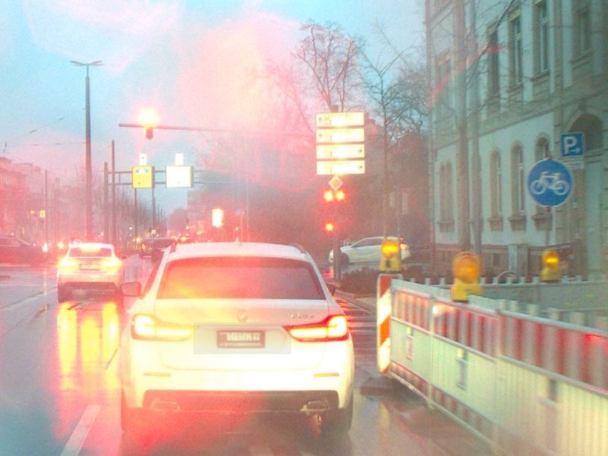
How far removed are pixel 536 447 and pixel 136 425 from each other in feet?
8.65

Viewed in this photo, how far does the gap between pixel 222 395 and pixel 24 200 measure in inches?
2668

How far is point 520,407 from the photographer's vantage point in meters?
7.58

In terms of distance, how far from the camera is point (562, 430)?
6.79 metres

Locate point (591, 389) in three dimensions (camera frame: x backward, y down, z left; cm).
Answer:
(-632, 83, -155)

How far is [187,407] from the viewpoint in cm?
788

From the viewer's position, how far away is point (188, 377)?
7.91 m

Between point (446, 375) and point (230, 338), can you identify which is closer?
point (230, 338)

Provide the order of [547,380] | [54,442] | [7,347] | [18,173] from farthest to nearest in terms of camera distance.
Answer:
[18,173]
[54,442]
[7,347]
[547,380]

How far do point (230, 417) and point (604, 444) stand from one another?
2756mm

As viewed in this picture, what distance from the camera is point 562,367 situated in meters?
6.77

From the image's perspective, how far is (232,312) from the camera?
800 cm

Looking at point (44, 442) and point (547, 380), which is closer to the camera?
point (547, 380)

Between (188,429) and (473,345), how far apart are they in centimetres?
230

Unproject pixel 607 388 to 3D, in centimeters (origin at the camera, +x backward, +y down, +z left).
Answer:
(-550, 72, -142)

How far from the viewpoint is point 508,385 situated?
7.79 meters

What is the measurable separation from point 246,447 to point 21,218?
6349cm

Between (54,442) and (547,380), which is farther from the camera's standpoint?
(54,442)

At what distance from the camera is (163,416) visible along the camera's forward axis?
7.85m

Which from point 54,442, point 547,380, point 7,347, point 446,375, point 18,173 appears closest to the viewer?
point 547,380

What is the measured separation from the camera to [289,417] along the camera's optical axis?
26.1ft

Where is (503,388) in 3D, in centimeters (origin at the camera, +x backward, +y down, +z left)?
(-783, 103, -133)

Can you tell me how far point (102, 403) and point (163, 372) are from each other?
0.47m
